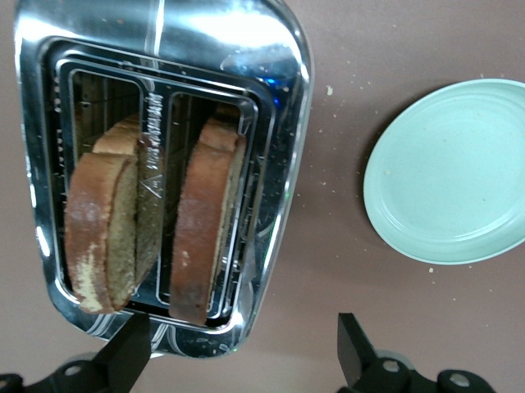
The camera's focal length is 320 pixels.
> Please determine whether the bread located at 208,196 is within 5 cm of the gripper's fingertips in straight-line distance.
nope
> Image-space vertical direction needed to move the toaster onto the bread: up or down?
down
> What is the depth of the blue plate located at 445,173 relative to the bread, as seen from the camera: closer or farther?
farther
